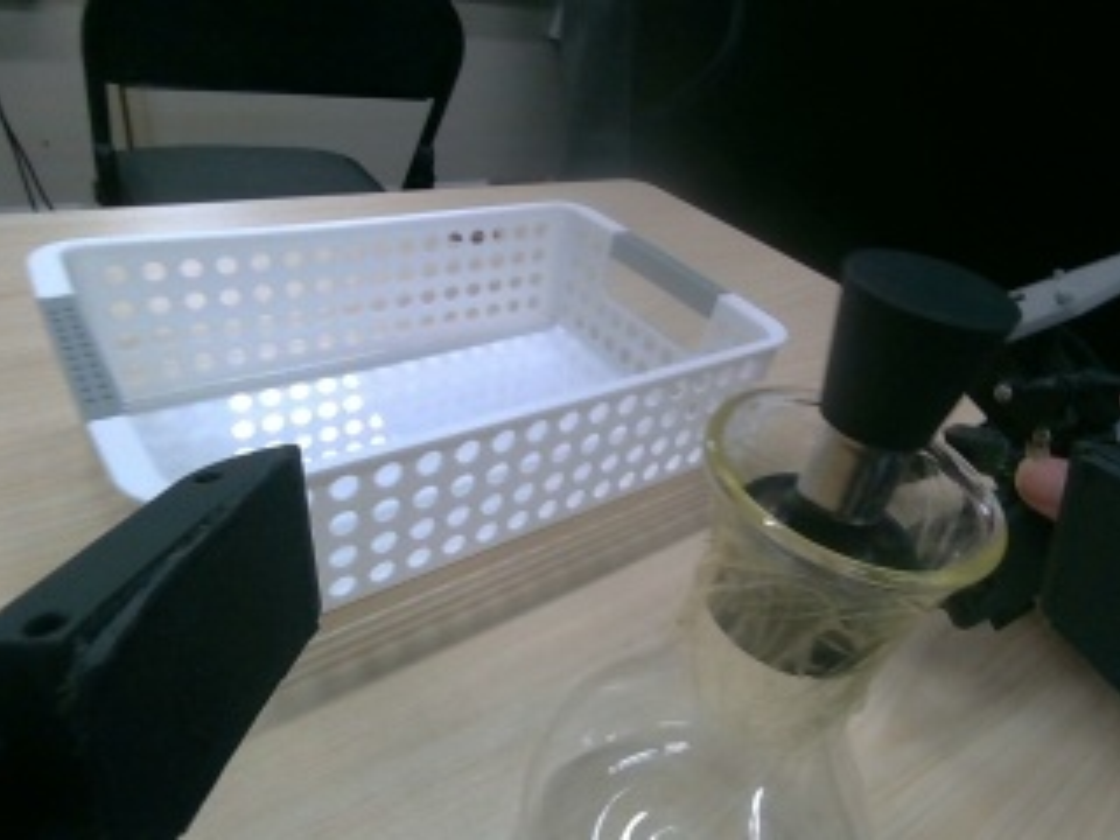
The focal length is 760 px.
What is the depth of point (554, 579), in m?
0.297
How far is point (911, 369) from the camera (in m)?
0.110
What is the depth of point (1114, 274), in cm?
25.3
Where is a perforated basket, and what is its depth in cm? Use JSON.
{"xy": [491, 358], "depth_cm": 41.9}
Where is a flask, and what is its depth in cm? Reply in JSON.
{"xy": [904, 509], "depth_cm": 13.1}
